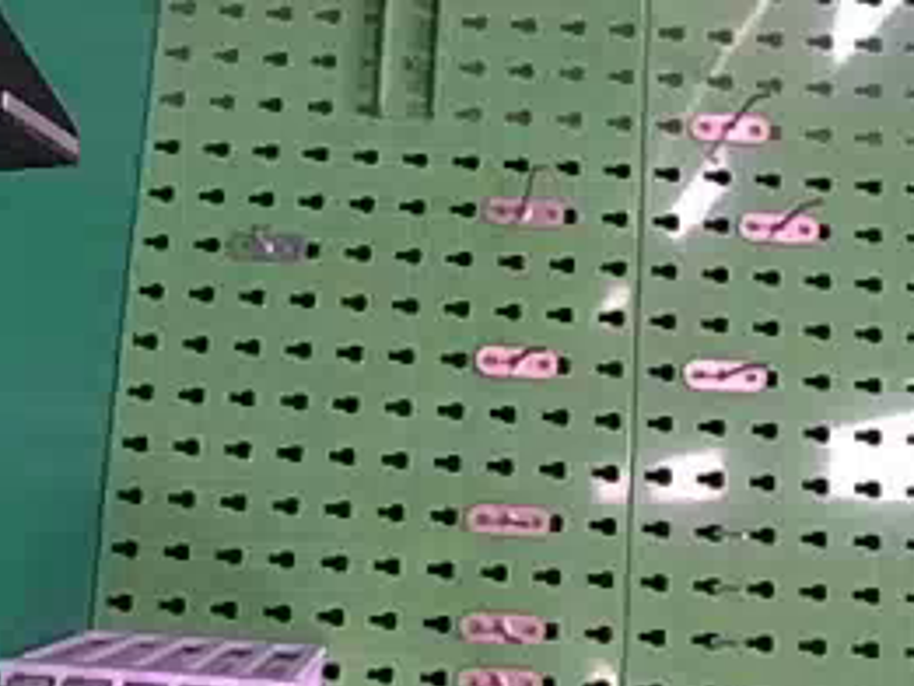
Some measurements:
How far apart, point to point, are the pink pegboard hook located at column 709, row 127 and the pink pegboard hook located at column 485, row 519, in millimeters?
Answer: 443 mm.
